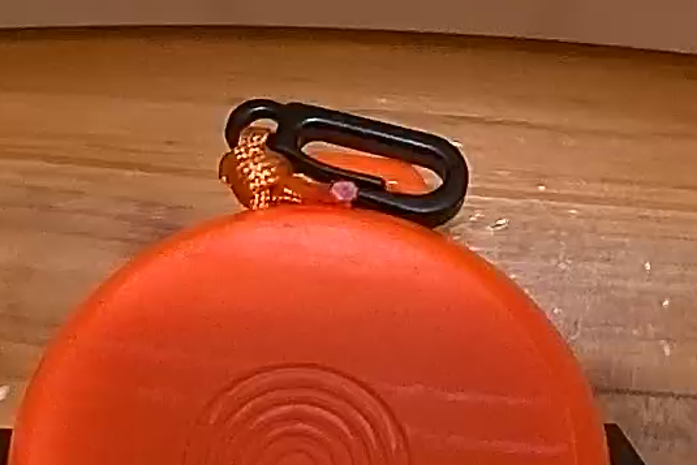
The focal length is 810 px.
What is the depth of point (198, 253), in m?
0.09
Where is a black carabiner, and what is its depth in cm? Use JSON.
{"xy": [300, 123], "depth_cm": 11.2}
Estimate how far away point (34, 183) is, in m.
0.15
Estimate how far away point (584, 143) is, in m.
0.14
